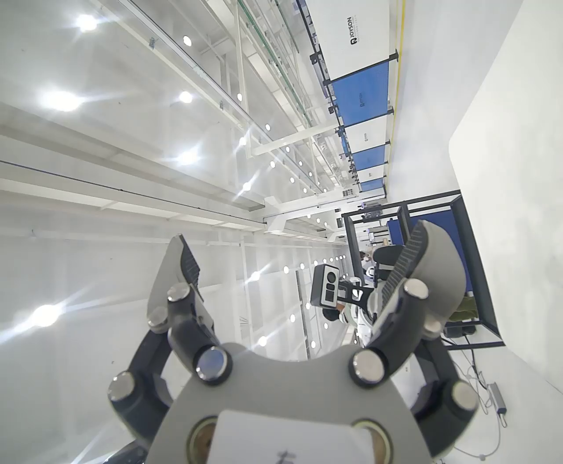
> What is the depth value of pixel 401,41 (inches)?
About 111 in.
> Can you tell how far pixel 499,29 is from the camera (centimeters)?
About 110 cm.
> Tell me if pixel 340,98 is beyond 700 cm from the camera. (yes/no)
No.
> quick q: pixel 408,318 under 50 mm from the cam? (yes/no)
No.
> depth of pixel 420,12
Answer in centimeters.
About 200 cm.
